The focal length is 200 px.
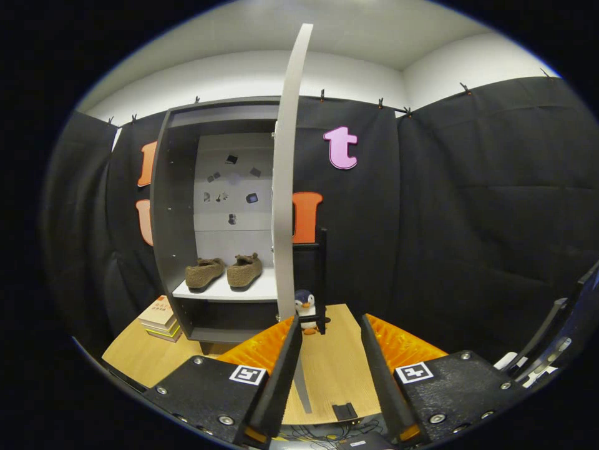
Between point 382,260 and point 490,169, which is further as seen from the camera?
point 382,260

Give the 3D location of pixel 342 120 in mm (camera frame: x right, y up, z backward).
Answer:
(177, 545, -799)

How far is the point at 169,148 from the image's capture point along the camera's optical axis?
0.45 meters

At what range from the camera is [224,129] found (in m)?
0.56

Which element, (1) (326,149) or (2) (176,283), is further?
(1) (326,149)

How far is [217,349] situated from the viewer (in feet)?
1.75

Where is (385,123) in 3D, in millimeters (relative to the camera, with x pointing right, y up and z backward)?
(402, 584, -829)

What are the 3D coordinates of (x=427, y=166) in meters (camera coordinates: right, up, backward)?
(0.582, 0.324, -0.785)

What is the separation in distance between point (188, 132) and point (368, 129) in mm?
757

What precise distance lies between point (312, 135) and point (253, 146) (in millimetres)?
260

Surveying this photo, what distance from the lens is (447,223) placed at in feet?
2.26

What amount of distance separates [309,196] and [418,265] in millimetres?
644

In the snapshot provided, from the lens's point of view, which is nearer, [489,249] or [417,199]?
[489,249]

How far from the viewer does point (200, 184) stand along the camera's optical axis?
72.0cm

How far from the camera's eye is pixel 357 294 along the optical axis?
2.980ft

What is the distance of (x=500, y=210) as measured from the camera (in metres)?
0.45

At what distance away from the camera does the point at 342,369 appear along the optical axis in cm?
48.9

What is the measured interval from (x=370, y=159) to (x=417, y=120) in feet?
1.26

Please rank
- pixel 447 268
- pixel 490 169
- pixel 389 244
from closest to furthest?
pixel 490 169 < pixel 447 268 < pixel 389 244

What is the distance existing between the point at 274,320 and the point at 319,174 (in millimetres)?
662

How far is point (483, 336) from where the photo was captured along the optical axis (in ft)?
1.40

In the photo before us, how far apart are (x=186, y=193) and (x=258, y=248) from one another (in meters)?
0.36

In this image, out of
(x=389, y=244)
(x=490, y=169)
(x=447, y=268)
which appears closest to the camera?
(x=490, y=169)
